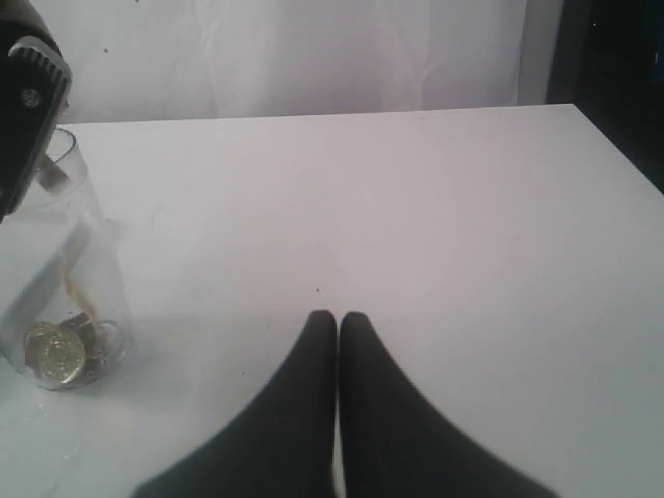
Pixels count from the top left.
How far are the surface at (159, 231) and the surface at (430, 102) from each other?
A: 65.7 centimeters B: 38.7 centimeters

B

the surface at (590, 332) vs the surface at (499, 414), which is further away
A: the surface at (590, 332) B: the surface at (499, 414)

A

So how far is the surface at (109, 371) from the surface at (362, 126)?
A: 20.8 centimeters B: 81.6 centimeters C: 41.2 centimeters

C

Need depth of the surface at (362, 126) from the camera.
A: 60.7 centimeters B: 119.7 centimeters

A

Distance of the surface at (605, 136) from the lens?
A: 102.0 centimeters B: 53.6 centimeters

B

